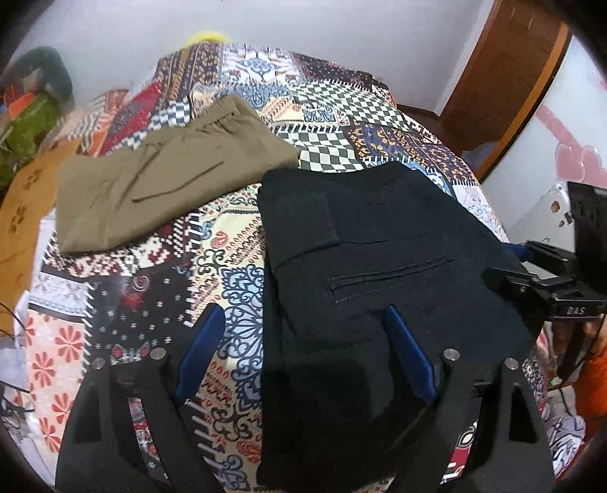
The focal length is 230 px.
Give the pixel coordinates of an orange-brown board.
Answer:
(23, 212)

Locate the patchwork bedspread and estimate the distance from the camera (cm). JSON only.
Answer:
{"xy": [235, 266], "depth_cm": 18.5}

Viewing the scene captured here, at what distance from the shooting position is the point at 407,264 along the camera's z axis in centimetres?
14.2

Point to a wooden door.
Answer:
(505, 76)

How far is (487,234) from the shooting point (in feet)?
0.559

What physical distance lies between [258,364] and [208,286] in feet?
0.238

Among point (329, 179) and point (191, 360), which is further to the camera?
point (329, 179)

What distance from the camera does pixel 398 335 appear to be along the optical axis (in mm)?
91

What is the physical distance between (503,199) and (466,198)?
3.840ft

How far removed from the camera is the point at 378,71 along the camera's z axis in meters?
1.391

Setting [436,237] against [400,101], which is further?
[400,101]

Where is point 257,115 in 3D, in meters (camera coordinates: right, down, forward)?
(-0.068, -0.184, 0.289)

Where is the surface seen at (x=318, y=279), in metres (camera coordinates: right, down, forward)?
(0.007, 0.019, 0.124)

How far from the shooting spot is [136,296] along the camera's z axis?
179mm

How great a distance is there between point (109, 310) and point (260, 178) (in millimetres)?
213

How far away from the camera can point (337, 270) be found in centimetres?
12.5

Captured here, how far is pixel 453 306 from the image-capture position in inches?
5.09

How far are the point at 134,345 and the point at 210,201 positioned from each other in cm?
16.1

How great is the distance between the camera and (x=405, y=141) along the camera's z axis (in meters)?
0.398
